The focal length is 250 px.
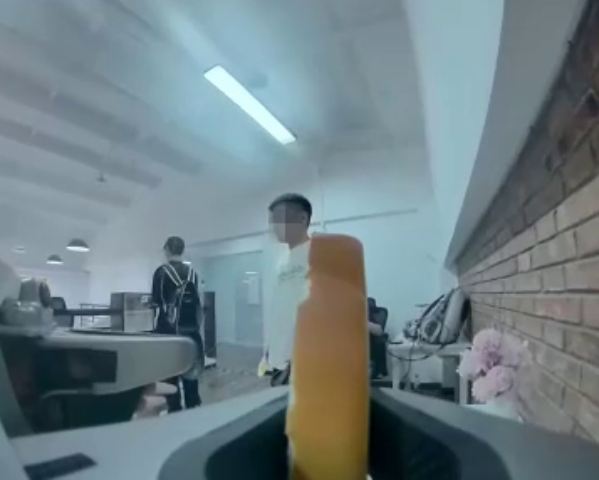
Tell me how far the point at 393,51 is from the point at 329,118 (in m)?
1.056

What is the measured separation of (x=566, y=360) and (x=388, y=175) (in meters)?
2.951

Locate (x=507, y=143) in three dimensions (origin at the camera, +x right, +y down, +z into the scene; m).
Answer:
(0.421, -0.216, 0.409)

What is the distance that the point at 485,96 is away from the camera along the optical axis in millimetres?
319

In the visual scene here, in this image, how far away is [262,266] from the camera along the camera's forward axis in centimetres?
371.9

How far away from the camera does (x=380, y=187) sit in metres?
3.002

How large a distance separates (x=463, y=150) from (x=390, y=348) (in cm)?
151.1

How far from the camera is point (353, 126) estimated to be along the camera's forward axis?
9.515 ft

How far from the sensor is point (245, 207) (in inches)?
152.66

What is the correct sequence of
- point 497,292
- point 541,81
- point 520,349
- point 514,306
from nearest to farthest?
1. point 541,81
2. point 520,349
3. point 514,306
4. point 497,292

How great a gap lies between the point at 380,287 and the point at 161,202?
399.4cm

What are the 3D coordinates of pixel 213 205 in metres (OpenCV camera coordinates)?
(-1.400, -0.567, 4.177)

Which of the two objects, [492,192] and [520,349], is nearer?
[520,349]

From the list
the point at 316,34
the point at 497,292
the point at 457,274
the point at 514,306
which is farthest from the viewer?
the point at 457,274

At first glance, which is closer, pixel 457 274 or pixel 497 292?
pixel 497 292

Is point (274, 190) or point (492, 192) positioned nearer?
point (492, 192)

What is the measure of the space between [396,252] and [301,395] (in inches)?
113.58

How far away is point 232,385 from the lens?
3.063 metres

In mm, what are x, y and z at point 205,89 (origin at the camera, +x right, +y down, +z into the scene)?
(-988, -1521, 2423)

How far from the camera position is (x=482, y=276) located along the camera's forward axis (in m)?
1.089

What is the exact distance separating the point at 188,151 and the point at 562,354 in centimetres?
413.5

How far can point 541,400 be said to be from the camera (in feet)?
1.163

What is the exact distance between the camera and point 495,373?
314 millimetres
